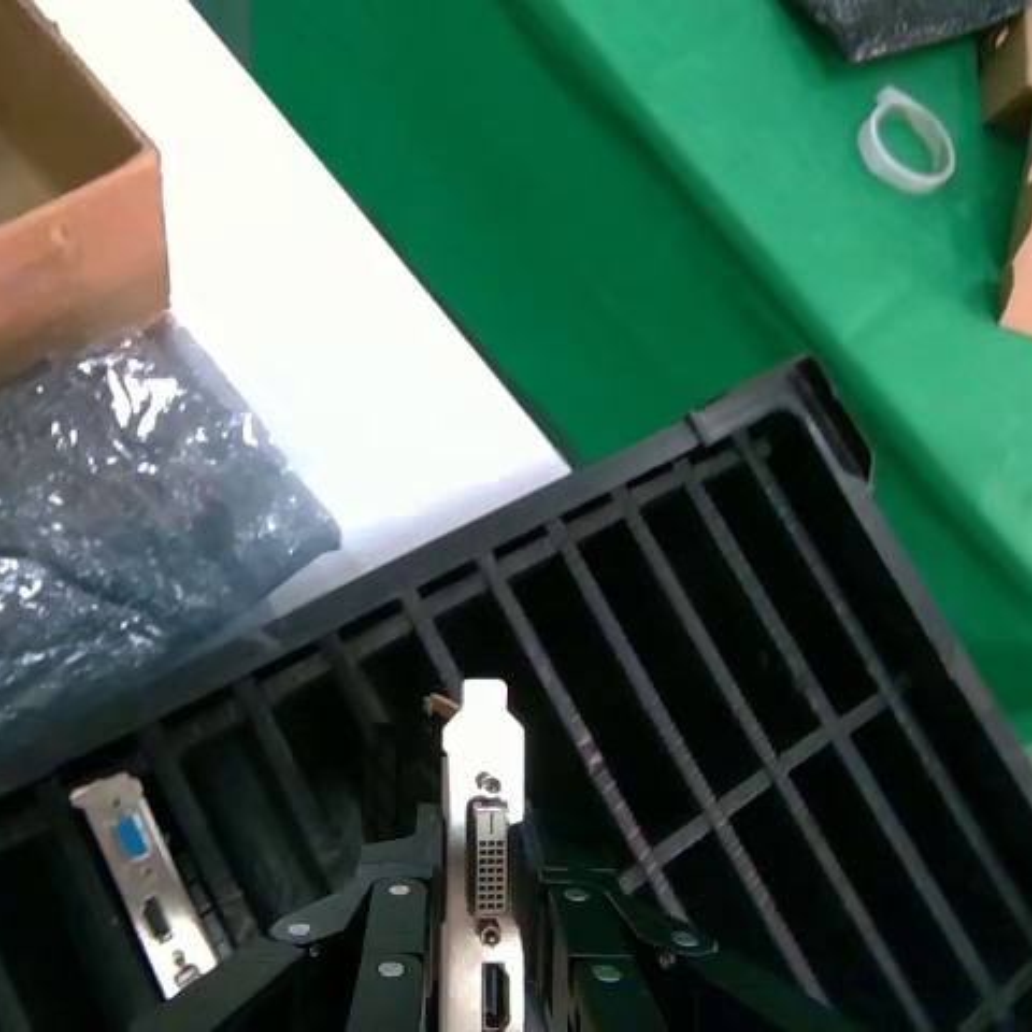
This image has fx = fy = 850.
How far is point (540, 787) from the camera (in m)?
0.368
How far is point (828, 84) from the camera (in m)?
0.738
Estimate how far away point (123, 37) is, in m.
0.550
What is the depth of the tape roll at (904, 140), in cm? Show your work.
Actual size ~ 9.4 cm
Edges: (867, 119), (953, 176)
Apparent size = sqrt((953 - 867)**2 + (176 - 119)**2) = 103 px
Distance from the camera = focal length * actual size / apparent size = 850 * 9.4 / 103 = 77.6 cm
